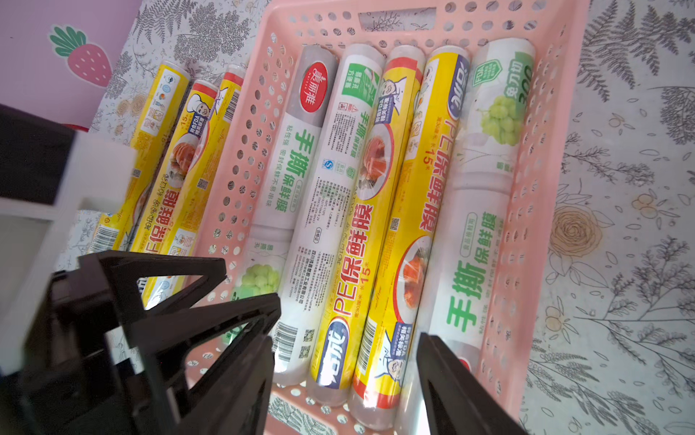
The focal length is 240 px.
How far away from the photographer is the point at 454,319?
0.173m

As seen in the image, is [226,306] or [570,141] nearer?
[226,306]

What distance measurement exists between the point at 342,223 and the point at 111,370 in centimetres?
16.7

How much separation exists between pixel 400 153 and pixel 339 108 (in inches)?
2.83

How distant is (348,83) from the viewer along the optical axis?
0.777ft

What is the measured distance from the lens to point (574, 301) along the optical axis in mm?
193

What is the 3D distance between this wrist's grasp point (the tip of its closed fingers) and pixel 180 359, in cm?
7.3

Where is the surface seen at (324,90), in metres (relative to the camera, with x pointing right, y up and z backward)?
(-0.019, 0.119, -0.253)

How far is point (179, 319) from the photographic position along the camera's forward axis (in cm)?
11.3

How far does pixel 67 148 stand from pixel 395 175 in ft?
0.658

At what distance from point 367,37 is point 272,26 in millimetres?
96

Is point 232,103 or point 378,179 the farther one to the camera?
point 232,103

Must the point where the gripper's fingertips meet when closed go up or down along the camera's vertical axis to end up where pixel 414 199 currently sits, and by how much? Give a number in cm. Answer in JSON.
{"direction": "up", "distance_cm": 6.1}

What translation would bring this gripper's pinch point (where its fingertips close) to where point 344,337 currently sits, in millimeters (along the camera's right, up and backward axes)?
(1, -48, -113)

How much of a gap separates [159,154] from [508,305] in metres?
0.452

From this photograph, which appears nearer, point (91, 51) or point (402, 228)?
point (402, 228)

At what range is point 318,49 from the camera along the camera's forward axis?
0.855 feet

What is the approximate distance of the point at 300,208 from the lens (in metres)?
0.240

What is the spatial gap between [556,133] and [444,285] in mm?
113

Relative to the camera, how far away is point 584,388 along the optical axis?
0.183 metres

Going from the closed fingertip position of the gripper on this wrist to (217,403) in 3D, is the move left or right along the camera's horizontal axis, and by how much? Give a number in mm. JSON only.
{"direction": "left", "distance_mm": 34}

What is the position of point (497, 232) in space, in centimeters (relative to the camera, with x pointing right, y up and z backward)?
(11.2, -1.3, -17.7)

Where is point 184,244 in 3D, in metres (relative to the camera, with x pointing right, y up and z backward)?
(-0.194, -0.035, -0.298)

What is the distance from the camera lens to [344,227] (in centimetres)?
22.8

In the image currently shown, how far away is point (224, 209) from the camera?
0.770 ft

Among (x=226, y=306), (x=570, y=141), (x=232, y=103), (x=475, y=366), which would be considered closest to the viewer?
(x=226, y=306)

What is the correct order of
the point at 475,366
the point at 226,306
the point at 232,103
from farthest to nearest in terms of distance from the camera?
1. the point at 232,103
2. the point at 475,366
3. the point at 226,306
